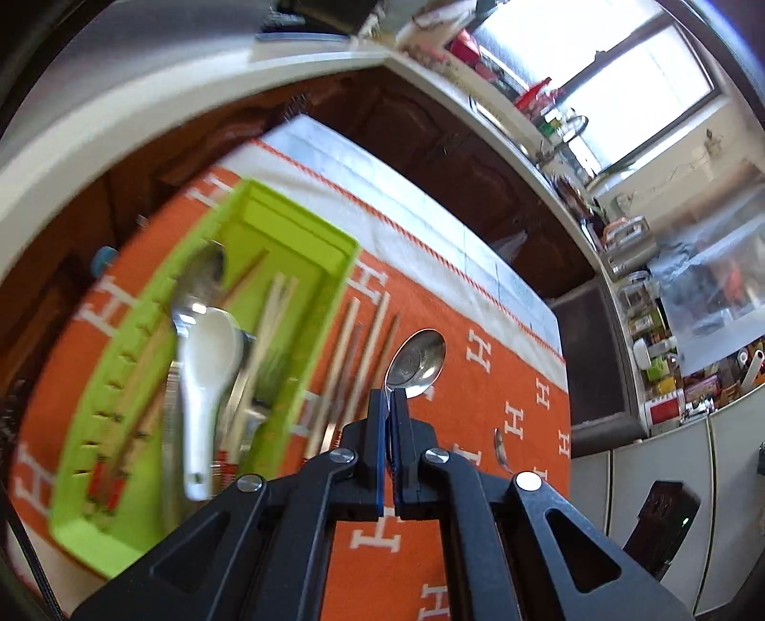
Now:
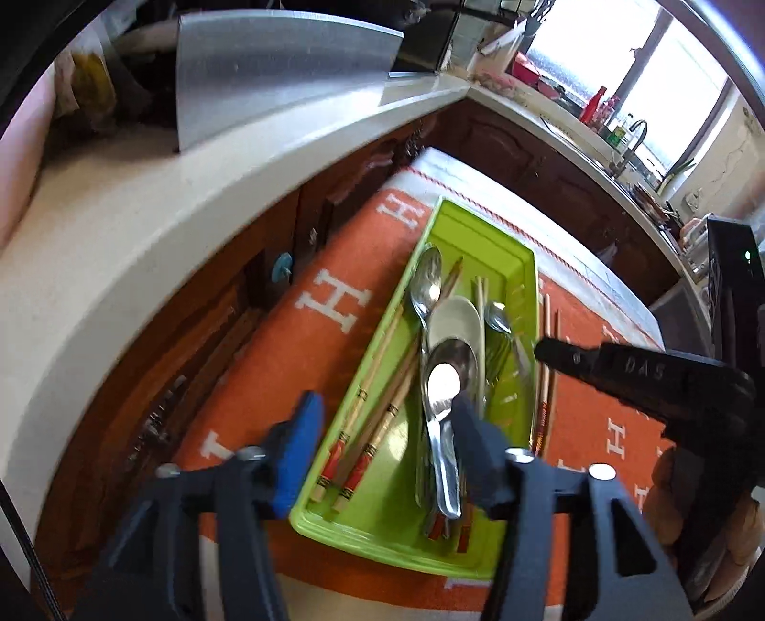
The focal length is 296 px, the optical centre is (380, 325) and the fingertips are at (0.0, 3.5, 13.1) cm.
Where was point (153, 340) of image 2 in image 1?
out of view
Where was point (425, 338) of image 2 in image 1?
[176, 358]
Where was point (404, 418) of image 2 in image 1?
[156, 444]
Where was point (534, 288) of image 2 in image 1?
[349, 291]
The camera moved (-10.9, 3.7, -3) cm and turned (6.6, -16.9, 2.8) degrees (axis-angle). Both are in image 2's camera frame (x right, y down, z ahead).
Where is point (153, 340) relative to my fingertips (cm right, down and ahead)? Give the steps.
Same point in image 1: out of view, so can't triangulate
Depth ≈ 15.1 cm
Right of the camera ≈ -14.9 cm
Down from the camera ≈ 1.0 cm
Offset = (right, down, depth) − fingertips = (-14.9, 1.0, 15.1) − (0.0, 3.5, 13.1) = (-14.9, -2.5, 2.0) cm
Between the fingers? no
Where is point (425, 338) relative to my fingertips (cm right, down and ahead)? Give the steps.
Same point in image 1: (176, 358)
Lens distortion: too large to triangulate
Depth ≈ 21.2 cm
Right of the camera = (x − centre x) × depth / focal length = (425 − 380) × 21.2 / 296 = 3.2 cm
Down from the camera = (y − centre y) × depth / focal length = (338 − 325) × 21.2 / 296 = 0.9 cm
Offset = (right, down, depth) − fingertips = (3.2, 0.9, 21.2) − (0.0, 3.5, 13.1) = (3.2, -2.6, 8.1) cm
Between the fingers? no
